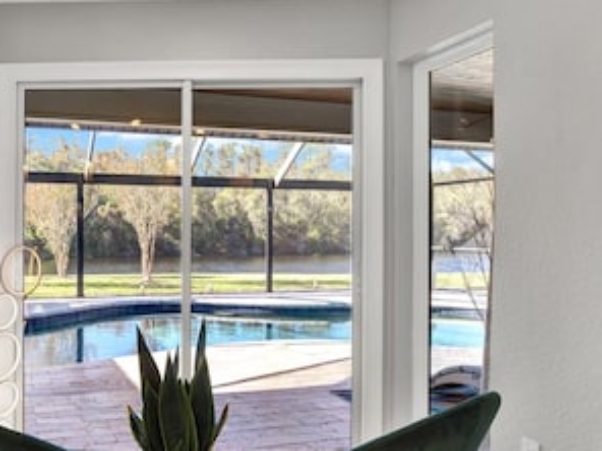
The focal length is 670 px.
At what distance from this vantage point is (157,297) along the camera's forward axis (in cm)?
353

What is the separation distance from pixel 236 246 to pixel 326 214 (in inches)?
20.1

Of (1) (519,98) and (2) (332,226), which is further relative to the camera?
(2) (332,226)

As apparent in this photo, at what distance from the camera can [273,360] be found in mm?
3694

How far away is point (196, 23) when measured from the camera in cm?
344

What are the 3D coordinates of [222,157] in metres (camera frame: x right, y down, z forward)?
(-0.43, -0.36, 3.57)

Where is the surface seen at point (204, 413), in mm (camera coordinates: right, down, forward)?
(-237, 455, 1590)

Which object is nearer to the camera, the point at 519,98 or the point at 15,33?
the point at 519,98

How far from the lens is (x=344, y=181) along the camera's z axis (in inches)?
144

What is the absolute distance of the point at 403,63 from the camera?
354 cm

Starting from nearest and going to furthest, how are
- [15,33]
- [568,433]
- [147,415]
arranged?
[147,415] → [568,433] → [15,33]

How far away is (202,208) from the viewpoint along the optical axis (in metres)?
3.56

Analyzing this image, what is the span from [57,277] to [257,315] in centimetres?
110

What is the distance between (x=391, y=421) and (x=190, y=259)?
1340mm

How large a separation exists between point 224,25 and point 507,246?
5.78ft

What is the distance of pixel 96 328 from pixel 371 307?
1.49m

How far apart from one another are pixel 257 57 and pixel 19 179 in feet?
4.68

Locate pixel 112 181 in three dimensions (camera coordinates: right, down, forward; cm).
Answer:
(-102, -24, 350)

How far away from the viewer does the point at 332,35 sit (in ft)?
11.6

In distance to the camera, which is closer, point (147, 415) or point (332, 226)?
point (147, 415)

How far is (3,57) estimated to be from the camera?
3.33 metres

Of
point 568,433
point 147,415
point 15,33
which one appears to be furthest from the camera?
point 15,33

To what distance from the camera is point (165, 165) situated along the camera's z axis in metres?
3.54
